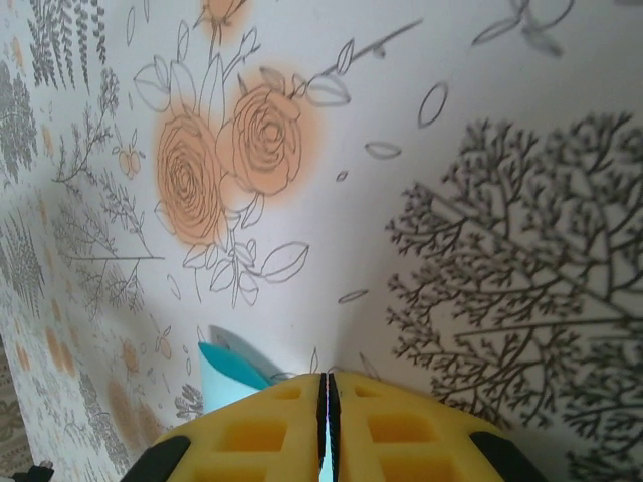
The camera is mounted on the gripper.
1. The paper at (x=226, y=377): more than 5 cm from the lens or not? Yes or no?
yes
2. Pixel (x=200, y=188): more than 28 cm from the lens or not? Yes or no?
no
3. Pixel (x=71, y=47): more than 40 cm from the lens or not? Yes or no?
no
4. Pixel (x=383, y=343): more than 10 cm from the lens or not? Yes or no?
no
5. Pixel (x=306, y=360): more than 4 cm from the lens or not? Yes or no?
yes
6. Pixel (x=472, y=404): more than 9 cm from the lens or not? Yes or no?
no
